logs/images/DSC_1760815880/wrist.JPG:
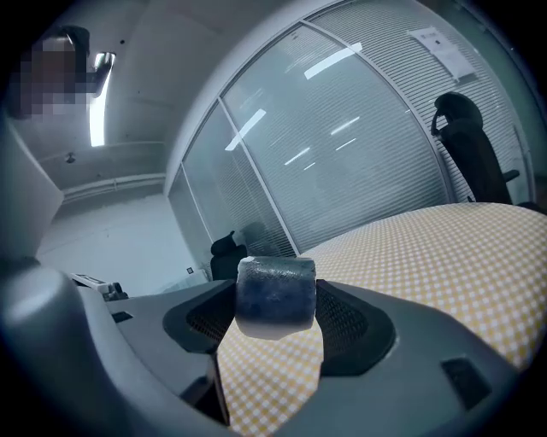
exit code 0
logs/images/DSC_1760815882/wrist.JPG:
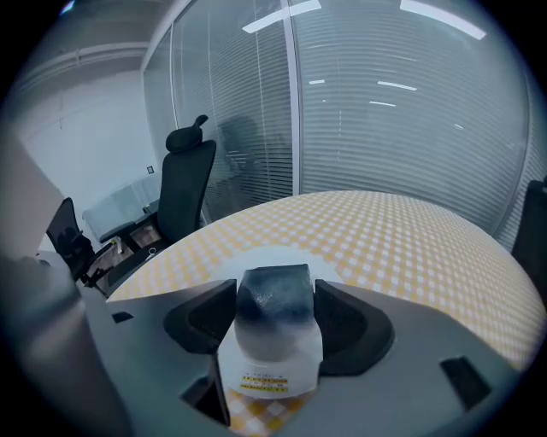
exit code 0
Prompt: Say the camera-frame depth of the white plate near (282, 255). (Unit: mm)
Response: Around 162 millimetres.

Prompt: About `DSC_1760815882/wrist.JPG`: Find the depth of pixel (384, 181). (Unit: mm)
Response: Approximately 392 millimetres.

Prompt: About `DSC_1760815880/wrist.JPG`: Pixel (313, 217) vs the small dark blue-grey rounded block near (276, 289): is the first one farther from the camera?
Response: yes

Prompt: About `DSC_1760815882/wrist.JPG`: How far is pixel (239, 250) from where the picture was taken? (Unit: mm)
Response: Looks like 183 millimetres.

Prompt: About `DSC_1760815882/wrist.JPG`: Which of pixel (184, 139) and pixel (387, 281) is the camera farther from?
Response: Pixel (184, 139) is deeper.

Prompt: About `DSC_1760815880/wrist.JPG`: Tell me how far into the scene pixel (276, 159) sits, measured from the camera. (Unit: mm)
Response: Estimated at 873 millimetres.

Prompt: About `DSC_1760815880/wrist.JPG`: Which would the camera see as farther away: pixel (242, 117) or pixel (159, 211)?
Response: pixel (159, 211)

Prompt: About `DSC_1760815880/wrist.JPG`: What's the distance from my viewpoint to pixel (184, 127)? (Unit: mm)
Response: About 1349 millimetres.

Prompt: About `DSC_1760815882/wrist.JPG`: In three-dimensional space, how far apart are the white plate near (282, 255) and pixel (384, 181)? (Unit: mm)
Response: roughly 498 millimetres

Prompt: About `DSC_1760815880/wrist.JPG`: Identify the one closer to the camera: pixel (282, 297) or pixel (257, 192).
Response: The nearer one is pixel (282, 297).

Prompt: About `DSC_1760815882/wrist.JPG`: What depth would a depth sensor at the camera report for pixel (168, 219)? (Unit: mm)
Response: Roughly 603 millimetres from the viewpoint.

